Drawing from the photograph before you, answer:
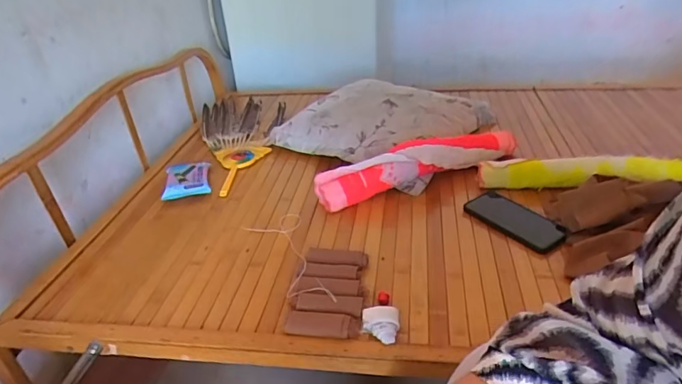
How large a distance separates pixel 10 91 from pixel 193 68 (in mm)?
533

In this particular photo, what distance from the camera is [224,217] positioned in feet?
2.810

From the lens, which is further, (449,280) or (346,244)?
(346,244)

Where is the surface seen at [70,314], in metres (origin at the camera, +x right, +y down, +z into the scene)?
(-0.395, 0.179, 0.665)

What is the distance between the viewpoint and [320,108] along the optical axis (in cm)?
105.7

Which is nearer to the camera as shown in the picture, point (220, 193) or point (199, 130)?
point (220, 193)

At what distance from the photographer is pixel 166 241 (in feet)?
2.597

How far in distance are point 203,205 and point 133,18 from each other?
540mm

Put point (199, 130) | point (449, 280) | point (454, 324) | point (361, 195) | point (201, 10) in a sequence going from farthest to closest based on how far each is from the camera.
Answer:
point (201, 10) > point (199, 130) > point (361, 195) > point (449, 280) > point (454, 324)

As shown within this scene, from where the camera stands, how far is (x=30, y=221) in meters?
0.843

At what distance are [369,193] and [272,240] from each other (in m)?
0.207

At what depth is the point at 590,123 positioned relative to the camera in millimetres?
1237

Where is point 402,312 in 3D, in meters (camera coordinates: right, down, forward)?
(0.085, 0.166, 0.630)

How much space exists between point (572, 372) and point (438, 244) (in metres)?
0.482

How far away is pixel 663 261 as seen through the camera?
0.270m

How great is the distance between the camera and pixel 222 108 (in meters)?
1.222

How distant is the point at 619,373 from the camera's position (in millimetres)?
282

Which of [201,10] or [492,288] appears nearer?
[492,288]

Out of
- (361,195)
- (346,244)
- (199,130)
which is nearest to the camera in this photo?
(346,244)

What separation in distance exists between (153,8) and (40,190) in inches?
22.62

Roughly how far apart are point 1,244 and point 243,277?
0.432m

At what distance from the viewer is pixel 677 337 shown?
0.877 ft

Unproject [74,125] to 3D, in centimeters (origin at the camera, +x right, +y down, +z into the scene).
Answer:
(-46.0, -11.4, 78.4)
